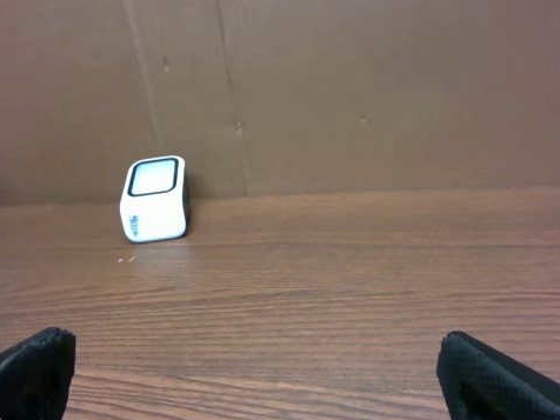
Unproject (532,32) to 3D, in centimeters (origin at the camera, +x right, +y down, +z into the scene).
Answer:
(31.6, -22.3, 49.3)

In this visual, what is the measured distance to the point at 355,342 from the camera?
33.6 cm

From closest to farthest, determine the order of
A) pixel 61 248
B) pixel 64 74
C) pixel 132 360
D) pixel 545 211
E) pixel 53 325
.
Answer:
pixel 132 360 < pixel 53 325 < pixel 545 211 < pixel 61 248 < pixel 64 74

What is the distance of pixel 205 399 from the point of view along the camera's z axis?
29.6 centimetres

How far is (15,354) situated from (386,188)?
0.587 meters

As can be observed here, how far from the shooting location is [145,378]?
1.051 ft

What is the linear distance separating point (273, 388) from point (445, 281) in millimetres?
211

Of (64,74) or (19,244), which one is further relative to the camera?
(64,74)

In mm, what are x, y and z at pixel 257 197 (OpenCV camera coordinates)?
(-40, -22, 646)

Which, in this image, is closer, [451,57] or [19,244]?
[451,57]

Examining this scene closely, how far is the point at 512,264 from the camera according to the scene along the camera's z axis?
0.416m

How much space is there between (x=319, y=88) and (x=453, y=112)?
191 millimetres

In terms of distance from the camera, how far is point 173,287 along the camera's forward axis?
0.436 metres

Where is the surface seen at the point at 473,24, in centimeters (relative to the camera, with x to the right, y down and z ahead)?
(24.7, -23.8, 49.9)

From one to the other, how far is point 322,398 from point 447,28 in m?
0.473

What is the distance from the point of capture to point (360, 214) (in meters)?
0.550

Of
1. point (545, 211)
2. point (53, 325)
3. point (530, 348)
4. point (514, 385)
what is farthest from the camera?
point (545, 211)

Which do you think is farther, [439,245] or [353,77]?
[353,77]

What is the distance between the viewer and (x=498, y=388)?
0.075 metres

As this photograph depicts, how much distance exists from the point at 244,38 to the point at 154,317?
0.402 m

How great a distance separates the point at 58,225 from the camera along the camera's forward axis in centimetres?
63.1

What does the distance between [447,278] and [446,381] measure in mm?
340

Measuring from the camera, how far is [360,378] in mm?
303
